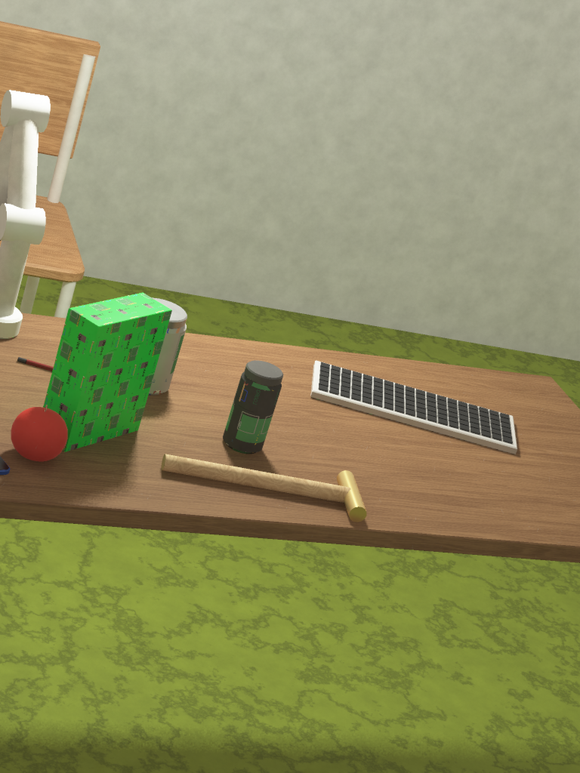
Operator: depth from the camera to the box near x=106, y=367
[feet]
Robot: 9.5 ft.
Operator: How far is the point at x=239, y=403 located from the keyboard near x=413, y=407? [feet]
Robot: 1.4 ft.
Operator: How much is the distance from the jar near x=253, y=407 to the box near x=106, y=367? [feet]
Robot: 0.8 ft.
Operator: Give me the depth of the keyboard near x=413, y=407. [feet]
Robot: 11.1 ft.
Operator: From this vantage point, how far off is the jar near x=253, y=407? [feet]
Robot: 9.9 ft.
